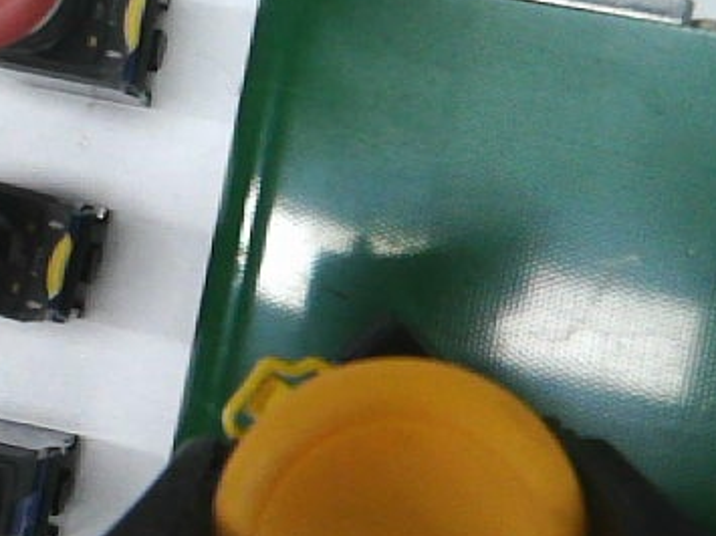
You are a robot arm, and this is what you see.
### camera distance: the spot at x=531, y=418 less than the spot at x=295, y=224? Return a boolean.
True

### does the spot at x=404, y=452 sit closer to the lens than the spot at x=247, y=315 does
Return a boolean.
True

### quick q: the spot at x=593, y=359 under 10 cm from the cam? Return a boolean.
False

### How far does the spot at x=343, y=327 lie from the point of view of this shot? (in centimeters) No need to be exact.
18

### camera to the spot at x=567, y=289 distance pls
(in centimeters) No need to be exact.
18

### I need the actual distance from the spot at x=295, y=224 to the spot at x=567, y=289, not the on-screen one. (in centimeters) No need to be exact.
5

